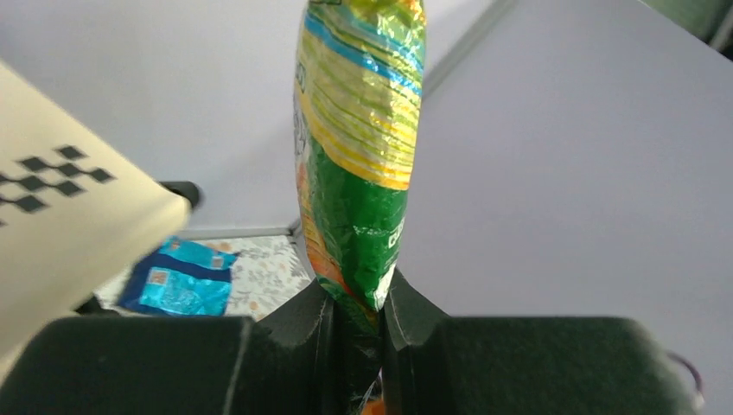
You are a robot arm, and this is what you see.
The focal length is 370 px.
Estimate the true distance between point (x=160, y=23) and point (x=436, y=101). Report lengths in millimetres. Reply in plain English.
The estimated distance from point (x=436, y=101) to point (x=160, y=23) is 606 mm.

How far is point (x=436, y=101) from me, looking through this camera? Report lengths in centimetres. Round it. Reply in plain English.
The camera is separated from point (x=436, y=101) by 90 cm.

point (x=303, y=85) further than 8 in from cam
no

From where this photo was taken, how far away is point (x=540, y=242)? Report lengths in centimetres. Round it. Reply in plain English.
The distance between the lens and point (x=540, y=242) is 77 cm.

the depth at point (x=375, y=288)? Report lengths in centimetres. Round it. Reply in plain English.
From the viewpoint of this photo, point (x=375, y=288) is 9 cm away.

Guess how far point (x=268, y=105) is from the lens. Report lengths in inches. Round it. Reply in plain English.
In camera coordinates, point (x=268, y=105) has a depth of 28 in.

